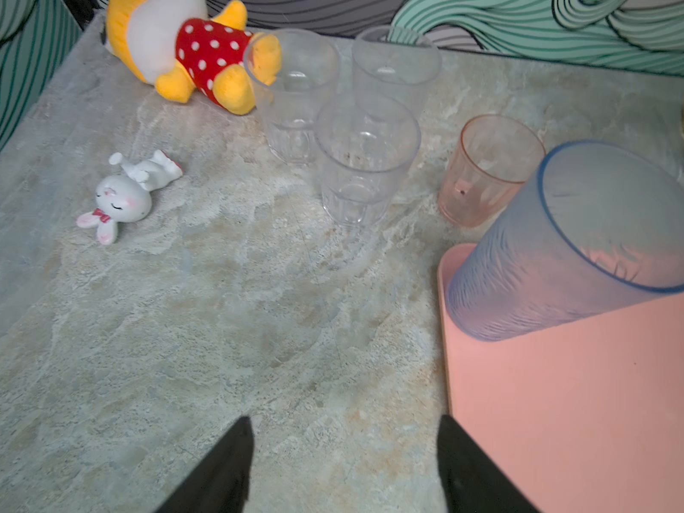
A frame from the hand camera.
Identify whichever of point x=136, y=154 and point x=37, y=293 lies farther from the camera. point x=136, y=154
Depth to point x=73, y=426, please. 206 mm
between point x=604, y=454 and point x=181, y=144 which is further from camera point x=181, y=144
